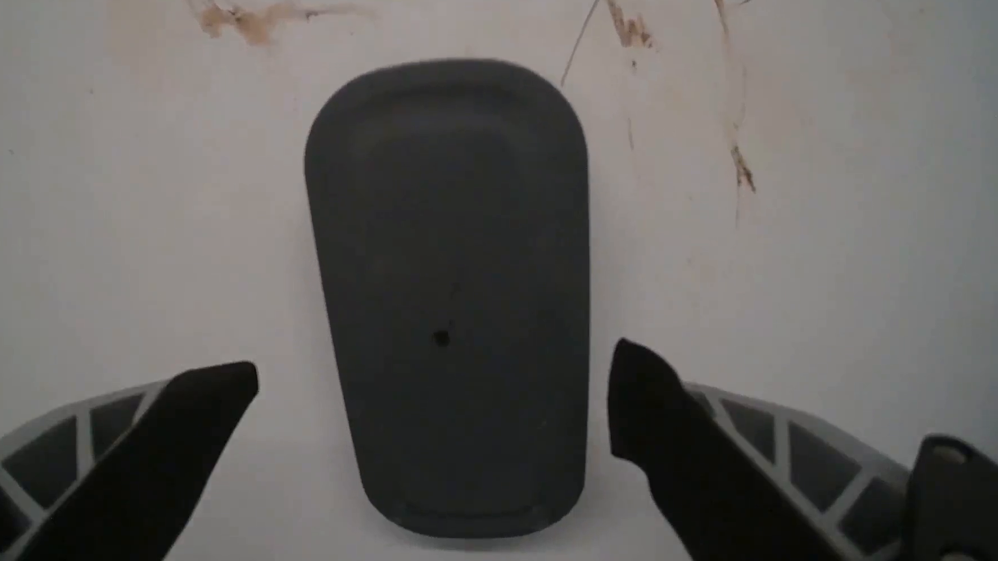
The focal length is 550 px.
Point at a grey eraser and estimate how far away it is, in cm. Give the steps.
Pixel: (451, 296)
Opposite edges: (325, 302), (589, 296)
Size in the image = sqrt((589 - 325)^2 + (302 - 296)^2) = 264 px
True size ≈ 5.9 cm
Distance from the camera = focal length * true size / size in the image = 550 * 5.9 / 264 = 12.3 cm
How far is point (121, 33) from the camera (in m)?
0.13
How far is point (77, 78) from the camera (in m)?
0.13
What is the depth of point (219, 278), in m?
0.15
